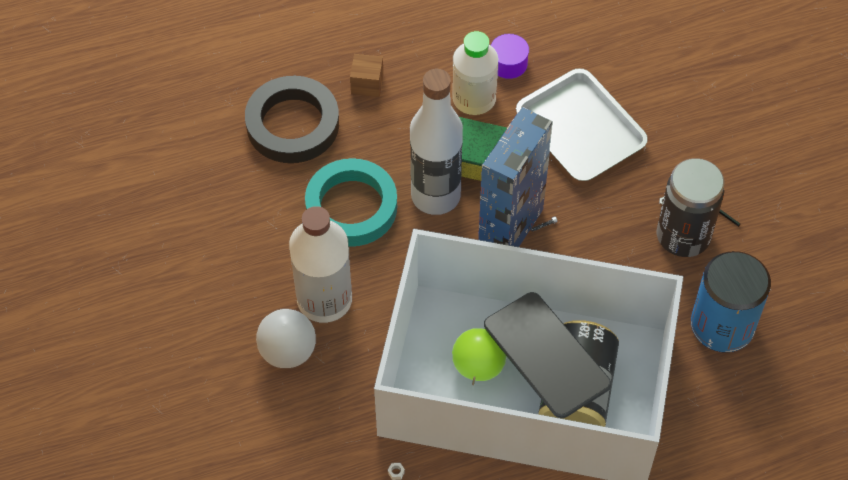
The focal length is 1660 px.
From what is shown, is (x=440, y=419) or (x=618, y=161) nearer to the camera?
(x=440, y=419)

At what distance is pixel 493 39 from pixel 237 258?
448 mm

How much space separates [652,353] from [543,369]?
0.16 metres

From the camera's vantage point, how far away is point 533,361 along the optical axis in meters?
1.80

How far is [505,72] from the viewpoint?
2.08 meters

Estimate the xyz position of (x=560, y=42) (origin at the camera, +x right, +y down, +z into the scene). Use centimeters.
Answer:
(17.5, -25.3, 212.1)

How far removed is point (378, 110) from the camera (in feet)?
6.78

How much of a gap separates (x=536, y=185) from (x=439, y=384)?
0.832 feet

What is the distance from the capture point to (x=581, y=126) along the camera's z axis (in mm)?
2050

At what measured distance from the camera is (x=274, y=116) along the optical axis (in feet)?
6.77

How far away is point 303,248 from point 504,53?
43.4cm

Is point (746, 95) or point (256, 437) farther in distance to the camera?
point (746, 95)

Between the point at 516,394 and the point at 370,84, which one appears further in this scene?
the point at 370,84

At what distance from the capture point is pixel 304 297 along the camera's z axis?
1876mm

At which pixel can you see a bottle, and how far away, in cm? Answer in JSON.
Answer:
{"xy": [475, 75], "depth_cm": 199.5}

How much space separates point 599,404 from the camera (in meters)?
1.79

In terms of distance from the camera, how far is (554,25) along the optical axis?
2135 mm

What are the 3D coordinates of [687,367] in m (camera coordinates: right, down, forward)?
(0.299, 0.145, 1.883)
